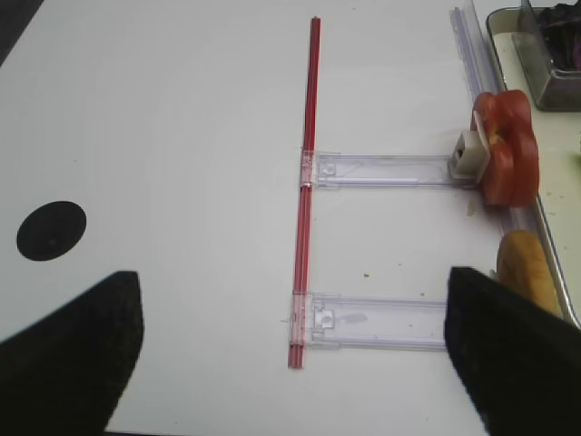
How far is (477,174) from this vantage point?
35.5cm

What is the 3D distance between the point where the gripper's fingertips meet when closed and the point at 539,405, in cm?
6.0

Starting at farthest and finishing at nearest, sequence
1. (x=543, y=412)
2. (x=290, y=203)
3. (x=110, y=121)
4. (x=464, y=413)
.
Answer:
(x=110, y=121) > (x=290, y=203) > (x=464, y=413) > (x=543, y=412)

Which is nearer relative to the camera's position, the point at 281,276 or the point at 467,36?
the point at 281,276

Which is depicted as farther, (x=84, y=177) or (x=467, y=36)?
(x=467, y=36)

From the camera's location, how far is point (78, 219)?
0.367 m

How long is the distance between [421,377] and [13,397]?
0.269 metres

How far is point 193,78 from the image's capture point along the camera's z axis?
454 millimetres

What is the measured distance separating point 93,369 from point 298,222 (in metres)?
0.270

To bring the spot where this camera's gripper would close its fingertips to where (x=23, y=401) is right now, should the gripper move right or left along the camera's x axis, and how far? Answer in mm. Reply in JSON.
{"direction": "left", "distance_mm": 42}

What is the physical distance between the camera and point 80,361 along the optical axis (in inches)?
3.43

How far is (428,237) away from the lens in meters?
0.345

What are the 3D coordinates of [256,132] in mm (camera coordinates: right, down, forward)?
(-33, -61, 412)

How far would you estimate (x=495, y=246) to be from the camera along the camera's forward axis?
1.107ft

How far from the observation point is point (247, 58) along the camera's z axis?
1.531 feet

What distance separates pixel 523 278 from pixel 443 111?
0.203 metres

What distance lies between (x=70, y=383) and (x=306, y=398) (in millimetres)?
228

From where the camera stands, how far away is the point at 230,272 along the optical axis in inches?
13.21

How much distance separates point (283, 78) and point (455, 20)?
7.91 inches

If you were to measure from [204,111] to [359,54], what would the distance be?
0.171 m

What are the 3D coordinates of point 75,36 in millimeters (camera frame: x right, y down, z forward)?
(-240, -179, 500)

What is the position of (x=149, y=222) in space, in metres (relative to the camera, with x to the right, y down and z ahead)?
(-0.116, 0.020, 0.363)

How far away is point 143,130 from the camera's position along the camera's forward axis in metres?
0.420

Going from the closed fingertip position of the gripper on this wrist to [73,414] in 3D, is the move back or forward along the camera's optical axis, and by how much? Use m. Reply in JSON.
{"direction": "back", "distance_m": 0.041}

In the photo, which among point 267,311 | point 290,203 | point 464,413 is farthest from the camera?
point 290,203

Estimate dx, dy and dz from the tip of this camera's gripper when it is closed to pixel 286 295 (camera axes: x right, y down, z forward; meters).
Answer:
(-0.005, 0.044, 0.203)
